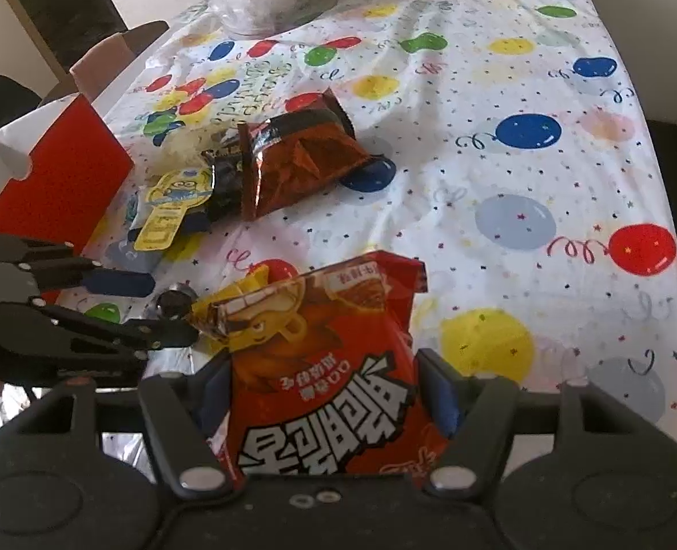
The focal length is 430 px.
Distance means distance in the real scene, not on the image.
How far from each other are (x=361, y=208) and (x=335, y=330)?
0.555 feet

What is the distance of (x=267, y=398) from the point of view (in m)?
0.12

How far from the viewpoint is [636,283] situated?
197mm

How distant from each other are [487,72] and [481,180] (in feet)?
0.47

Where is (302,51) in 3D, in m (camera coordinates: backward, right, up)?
(-0.451, -0.042, 0.263)

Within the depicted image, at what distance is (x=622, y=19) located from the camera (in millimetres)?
489

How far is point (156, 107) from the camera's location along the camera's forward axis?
1.625 ft

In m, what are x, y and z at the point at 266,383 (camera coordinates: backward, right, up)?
(-0.125, -0.022, -0.033)

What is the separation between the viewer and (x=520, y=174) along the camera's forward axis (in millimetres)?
265

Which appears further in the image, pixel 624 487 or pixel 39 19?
pixel 39 19

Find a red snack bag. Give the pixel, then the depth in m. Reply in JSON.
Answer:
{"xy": [328, 371], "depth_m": 0.126}

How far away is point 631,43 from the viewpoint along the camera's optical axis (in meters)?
0.52

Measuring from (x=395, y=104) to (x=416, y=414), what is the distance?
0.29m

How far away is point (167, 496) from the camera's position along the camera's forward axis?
0.178 feet

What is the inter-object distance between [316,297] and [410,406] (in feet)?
0.15

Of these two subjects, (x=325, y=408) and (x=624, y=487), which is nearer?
(x=624, y=487)

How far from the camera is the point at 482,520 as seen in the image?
50 mm

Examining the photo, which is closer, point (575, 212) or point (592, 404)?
point (592, 404)
